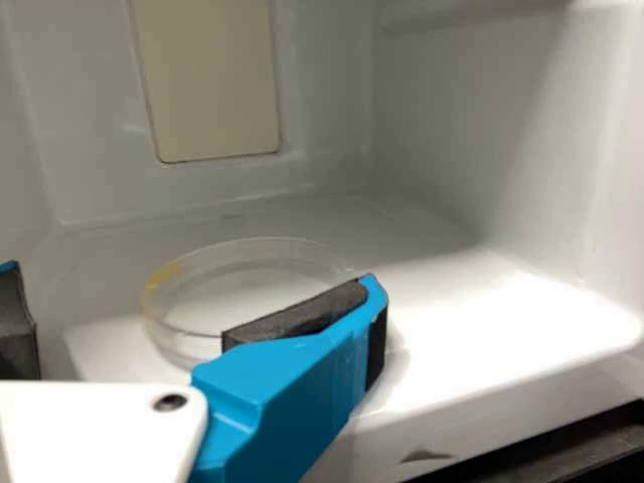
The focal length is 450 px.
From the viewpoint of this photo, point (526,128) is 23.3 centimetres away.
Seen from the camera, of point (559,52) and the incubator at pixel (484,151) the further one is the incubator at pixel (484,151).
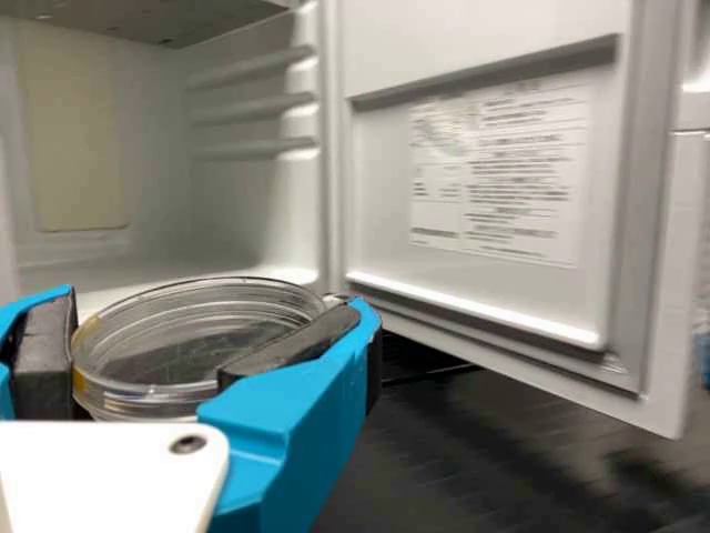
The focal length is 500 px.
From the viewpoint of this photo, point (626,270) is 28.2 centimetres away.
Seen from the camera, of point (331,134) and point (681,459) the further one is point (331,134).
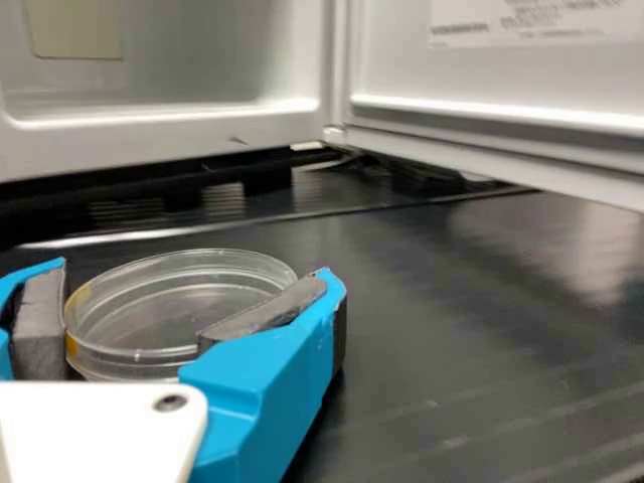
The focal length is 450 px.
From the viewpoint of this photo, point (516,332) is 21.2 centimetres away.
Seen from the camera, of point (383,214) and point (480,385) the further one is point (383,214).
